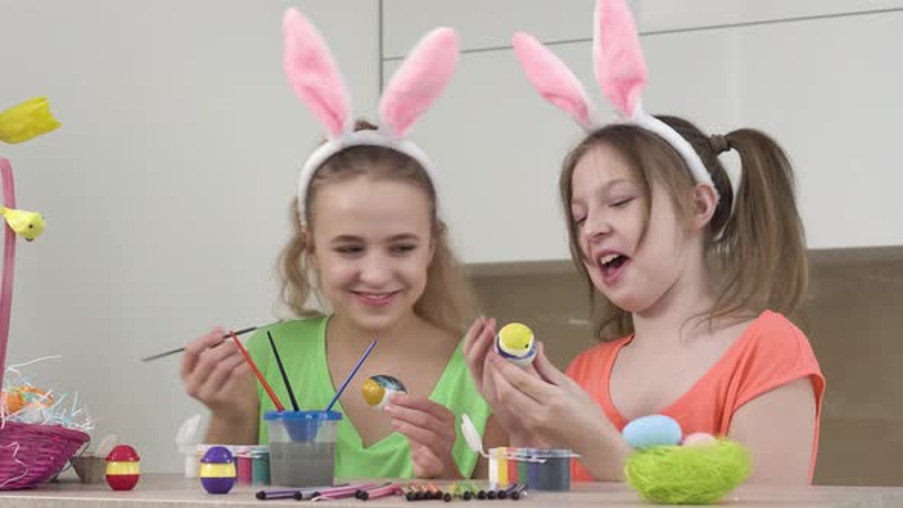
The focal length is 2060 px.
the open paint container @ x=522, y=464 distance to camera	1.8 m
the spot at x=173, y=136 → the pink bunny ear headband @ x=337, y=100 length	0.6 m
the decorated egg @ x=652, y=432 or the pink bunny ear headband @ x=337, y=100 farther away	the pink bunny ear headband
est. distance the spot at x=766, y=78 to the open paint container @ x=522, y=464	0.9 m
